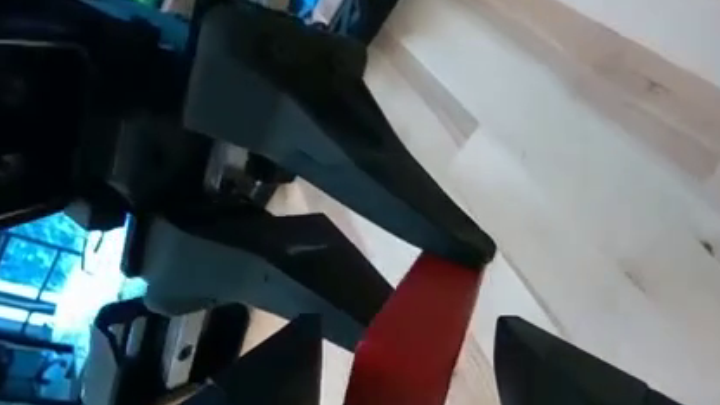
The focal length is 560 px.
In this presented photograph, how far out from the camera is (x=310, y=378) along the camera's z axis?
3.36 inches

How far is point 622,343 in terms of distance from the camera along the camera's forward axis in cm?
25.2

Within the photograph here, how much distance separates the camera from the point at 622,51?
0.311 metres

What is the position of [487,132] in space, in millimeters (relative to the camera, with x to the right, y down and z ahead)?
(84, -46, 377)

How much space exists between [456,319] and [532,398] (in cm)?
1.8

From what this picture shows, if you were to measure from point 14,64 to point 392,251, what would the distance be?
1.026 feet

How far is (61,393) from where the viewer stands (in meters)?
3.793

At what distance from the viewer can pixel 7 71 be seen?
126mm

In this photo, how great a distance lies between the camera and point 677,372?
0.749 feet

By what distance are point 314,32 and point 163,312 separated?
0.283ft

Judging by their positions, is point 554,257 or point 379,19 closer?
point 554,257

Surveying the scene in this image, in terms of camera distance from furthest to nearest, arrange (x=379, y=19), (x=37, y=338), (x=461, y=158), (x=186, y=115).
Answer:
(x=37, y=338) → (x=379, y=19) → (x=461, y=158) → (x=186, y=115)

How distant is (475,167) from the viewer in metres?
0.374

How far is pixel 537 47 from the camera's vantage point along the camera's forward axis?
1.203ft

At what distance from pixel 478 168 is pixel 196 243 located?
0.843ft

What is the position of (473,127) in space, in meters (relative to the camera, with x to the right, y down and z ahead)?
(0.078, -0.051, 0.390)

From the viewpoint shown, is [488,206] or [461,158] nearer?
[488,206]

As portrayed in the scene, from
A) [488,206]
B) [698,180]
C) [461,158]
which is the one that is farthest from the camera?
[461,158]

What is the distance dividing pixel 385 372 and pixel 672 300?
0.206 metres

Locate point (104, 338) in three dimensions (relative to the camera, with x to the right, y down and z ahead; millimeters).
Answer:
(-78, 42, 168)

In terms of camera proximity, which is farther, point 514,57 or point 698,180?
point 514,57

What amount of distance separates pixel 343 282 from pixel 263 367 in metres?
0.069

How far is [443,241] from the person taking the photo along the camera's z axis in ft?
0.400
